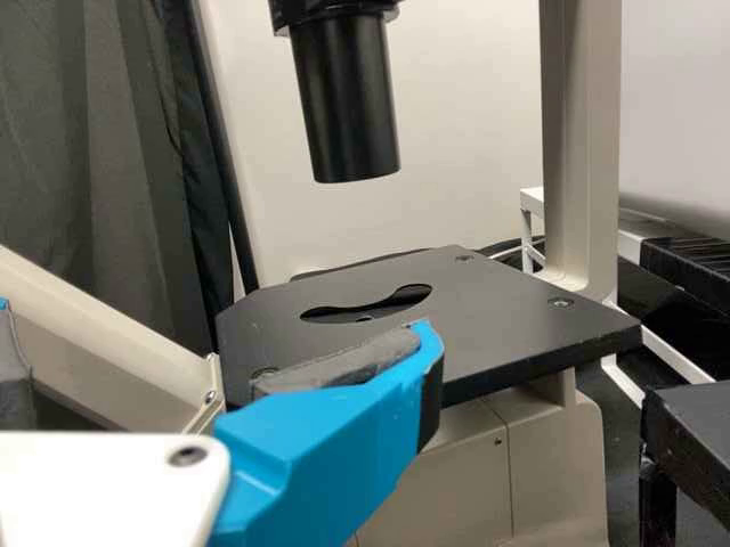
I'd like the distance from the camera to point (26, 99). -> 28.4 inches.
What's the distance to point (364, 163) from the camera position? -> 9.7 inches.
Guess how far point (697, 211) is from the lens. -> 13.3 inches.
I'd like to know the distance between point (577, 135) and point (83, 350). -> 10.7 inches.
Quick one: depth of point (667, 274)? -> 15.0 inches.
